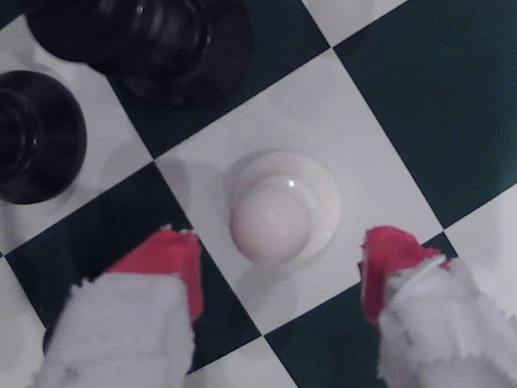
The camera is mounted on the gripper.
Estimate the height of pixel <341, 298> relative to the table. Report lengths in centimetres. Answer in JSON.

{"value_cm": 0.0}

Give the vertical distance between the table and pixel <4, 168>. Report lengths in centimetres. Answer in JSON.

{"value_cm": 1.9}

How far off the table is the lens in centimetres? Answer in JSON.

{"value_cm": 13.8}

